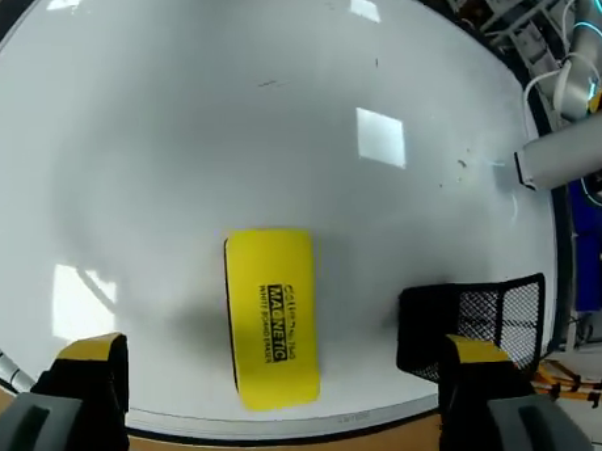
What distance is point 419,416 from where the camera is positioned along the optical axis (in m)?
0.20

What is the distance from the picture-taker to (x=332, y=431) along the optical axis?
0.17 meters

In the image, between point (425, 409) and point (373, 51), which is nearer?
point (425, 409)

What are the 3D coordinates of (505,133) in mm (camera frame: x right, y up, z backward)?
(322, 141, -327)

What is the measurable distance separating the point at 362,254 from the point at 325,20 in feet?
0.82

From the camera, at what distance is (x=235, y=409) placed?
154mm

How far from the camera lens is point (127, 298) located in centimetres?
14.5

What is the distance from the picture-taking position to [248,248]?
152 mm

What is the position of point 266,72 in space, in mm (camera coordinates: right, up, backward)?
(-27, 127, -204)

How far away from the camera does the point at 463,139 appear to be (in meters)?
0.28

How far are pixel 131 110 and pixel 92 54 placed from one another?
89 mm

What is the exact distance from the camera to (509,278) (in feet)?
0.89

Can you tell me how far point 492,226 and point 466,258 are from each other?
7.2 cm

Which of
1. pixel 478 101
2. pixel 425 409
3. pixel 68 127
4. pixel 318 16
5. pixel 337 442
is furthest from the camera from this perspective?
pixel 478 101

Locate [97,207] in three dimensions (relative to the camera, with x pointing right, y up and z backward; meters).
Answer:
(-0.134, 0.011, -0.147)

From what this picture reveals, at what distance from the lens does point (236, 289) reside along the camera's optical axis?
0.479ft

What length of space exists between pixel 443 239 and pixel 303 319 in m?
0.16

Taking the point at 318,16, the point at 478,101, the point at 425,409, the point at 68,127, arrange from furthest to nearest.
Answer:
the point at 478,101 → the point at 318,16 → the point at 425,409 → the point at 68,127

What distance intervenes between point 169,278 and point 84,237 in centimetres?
6.7

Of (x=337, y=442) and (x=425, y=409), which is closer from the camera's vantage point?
(x=337, y=442)

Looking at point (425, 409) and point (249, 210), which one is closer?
point (249, 210)

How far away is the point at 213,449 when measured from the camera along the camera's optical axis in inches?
5.76

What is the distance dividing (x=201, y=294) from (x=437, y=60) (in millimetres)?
390
